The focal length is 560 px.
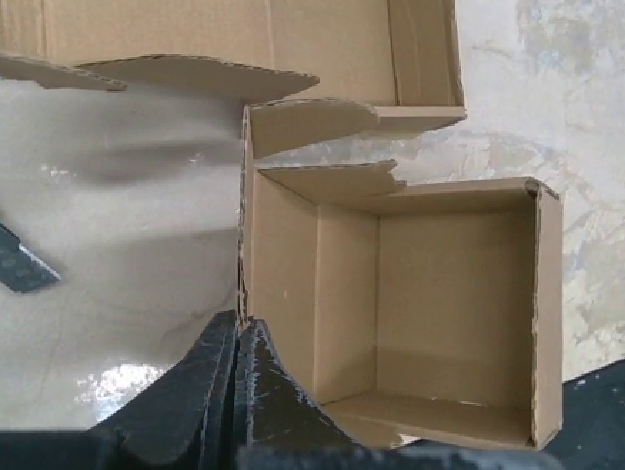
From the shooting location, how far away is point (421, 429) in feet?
0.755

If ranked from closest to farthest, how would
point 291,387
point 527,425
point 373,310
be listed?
1. point 291,387
2. point 527,425
3. point 373,310

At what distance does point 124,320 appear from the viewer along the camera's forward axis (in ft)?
0.873

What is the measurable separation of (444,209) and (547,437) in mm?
106

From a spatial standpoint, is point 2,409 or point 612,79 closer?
point 2,409

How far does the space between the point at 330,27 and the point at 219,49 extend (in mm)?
125

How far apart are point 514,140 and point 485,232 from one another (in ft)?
0.510

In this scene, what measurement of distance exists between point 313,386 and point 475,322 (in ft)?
0.269

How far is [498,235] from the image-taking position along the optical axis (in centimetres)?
25.3

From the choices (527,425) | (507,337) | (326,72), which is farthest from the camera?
(326,72)

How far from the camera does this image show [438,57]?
1.006ft

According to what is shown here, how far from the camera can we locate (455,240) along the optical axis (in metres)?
0.270

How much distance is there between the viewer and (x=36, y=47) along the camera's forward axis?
16.6 cm

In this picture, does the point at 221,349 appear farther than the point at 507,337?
No

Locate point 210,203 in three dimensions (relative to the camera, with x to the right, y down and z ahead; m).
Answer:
(-0.054, -0.016, 0.288)

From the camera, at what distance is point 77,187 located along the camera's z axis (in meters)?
0.259

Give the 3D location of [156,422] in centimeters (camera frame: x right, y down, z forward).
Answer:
(-2.2, 2.7, 7.7)

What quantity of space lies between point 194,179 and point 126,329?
0.272 ft

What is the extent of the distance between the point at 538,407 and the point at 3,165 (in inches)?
9.80

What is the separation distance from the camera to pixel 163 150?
0.913 ft

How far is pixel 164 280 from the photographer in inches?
10.86

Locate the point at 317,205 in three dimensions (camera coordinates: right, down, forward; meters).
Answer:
(0.002, -0.015, 0.283)

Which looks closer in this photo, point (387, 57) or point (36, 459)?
point (36, 459)
